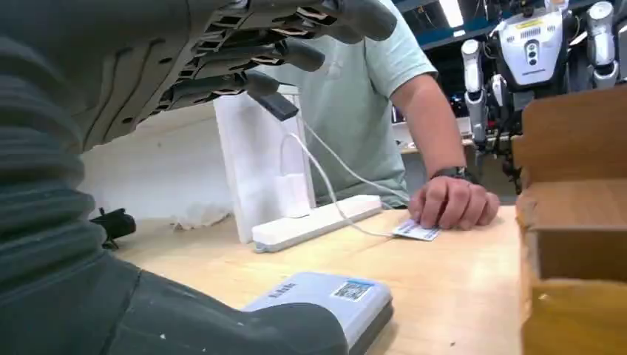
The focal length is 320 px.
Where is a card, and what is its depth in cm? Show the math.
Position in the image: (410, 229)
Opposite edges: (398, 226), (438, 233)
Size in pixels = √((438 − 398)² + (233 − 226)²) = 41 px
True size ≈ 5.5 cm
Distance = focal length × true size / size in pixels = 320 × 5.5 / 41 = 42.9 cm
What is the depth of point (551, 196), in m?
0.21
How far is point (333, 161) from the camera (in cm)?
75.6
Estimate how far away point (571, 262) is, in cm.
13.4
